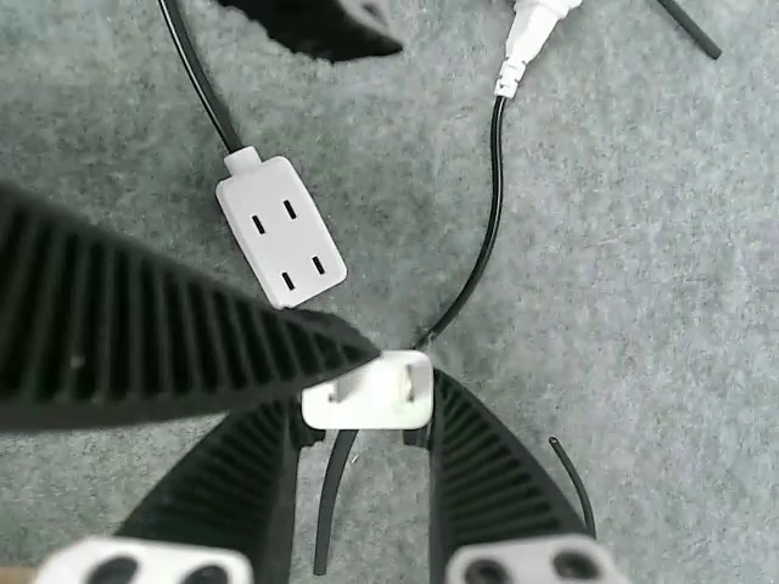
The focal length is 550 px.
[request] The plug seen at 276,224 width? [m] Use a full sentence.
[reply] To grasp the plug seen at 276,224, the gripper must open about 0.029 meters.
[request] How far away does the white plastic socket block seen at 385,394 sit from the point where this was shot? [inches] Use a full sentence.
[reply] The white plastic socket block seen at 385,394 lies at roughly 4.2 inches from the camera.
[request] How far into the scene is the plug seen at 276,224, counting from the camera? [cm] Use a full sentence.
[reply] In this image, the depth of the plug seen at 276,224 is roughly 19.0 centimeters.
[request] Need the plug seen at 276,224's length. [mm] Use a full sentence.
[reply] The actual length of the plug seen at 276,224 is close to 57 millimeters.
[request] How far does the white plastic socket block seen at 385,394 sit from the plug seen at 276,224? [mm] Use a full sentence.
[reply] The 3D distance between the plug seen at 276,224 and the white plastic socket block seen at 385,394 comes to 102 millimeters.
